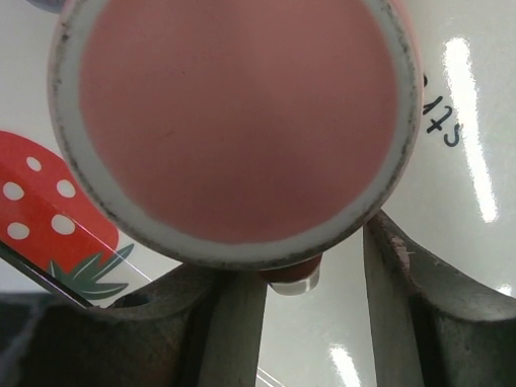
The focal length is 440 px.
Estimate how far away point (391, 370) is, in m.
0.089
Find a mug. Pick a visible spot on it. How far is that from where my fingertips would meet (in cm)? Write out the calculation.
Where the fingertips would meet: pixel (315, 214), depth ≈ 14.9 cm
Mug: pixel (234, 69), depth ≈ 6.6 cm
Ahead = object depth − fingertip depth = 6.6 − 14.9 = -8.3 cm
Right of the fingertips ≈ -1.1 cm
Down from the fingertips ≈ -3.2 cm
Total distance = √(ahead² + right² + down²) = √((-8.3)² + (-1.1)² + (-3.2)²) = 9.0 cm
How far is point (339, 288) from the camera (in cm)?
20.2
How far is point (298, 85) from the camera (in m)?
0.068
